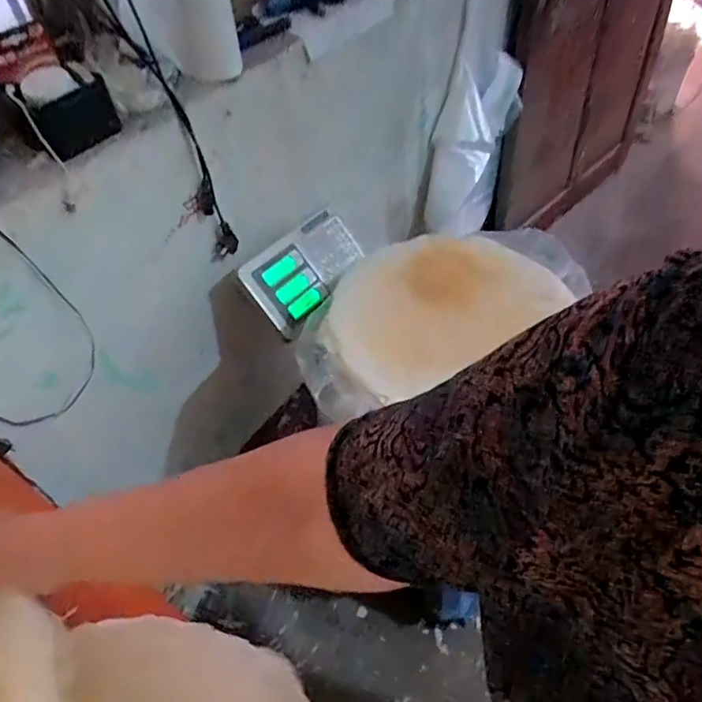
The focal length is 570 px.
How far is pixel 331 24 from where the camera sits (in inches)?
30.20

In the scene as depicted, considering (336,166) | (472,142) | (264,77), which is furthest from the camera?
(472,142)

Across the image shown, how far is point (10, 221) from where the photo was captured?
2.009 feet

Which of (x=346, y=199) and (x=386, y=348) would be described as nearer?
(x=386, y=348)

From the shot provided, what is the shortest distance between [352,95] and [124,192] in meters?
0.42

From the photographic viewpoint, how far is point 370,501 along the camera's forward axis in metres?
0.27

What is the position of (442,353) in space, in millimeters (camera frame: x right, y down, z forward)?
(130, 4, 798)

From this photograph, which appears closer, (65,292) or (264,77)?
(65,292)

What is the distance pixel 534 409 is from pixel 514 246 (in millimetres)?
756

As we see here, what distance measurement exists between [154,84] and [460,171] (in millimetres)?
709

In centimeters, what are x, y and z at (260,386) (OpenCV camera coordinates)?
(-16.8, 6.6, 106.2)

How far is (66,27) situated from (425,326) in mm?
542

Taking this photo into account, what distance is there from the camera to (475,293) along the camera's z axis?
0.84 meters

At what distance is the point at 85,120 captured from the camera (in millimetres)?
624

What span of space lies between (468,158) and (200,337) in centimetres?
65.2

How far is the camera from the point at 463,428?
23.2cm

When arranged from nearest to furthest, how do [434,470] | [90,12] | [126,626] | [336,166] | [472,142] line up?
[434,470] < [126,626] < [90,12] < [336,166] < [472,142]

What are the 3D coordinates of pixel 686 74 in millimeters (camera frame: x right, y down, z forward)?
(799, -657, 1347)

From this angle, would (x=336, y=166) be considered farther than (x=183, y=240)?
Yes

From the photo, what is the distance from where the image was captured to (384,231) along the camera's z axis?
118.4 cm

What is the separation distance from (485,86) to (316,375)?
0.63 meters

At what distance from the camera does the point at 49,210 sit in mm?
640

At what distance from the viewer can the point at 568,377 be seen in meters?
0.20
